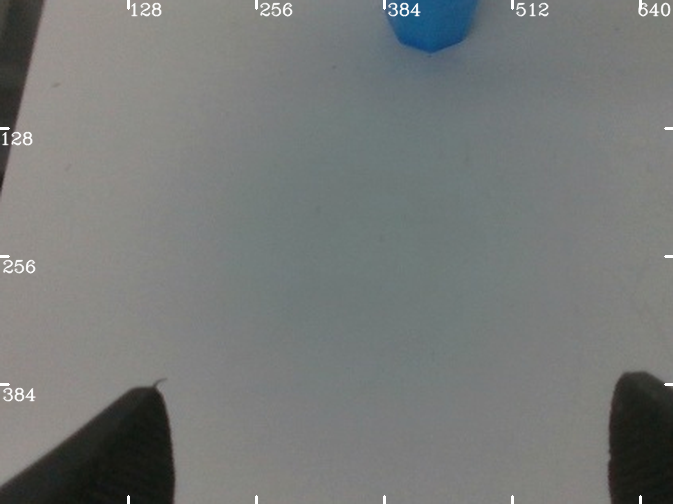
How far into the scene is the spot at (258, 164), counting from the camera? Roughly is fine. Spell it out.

fifteen inches

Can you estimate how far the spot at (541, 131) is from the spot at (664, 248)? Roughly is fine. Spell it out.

three inches

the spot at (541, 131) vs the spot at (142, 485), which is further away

the spot at (541, 131)

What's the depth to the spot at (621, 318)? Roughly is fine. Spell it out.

fourteen inches

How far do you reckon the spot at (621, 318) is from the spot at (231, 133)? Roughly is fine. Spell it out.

nine inches

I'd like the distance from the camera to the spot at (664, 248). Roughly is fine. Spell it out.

fourteen inches

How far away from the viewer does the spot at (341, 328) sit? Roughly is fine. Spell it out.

fourteen inches

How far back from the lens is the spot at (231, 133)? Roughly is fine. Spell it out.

sixteen inches

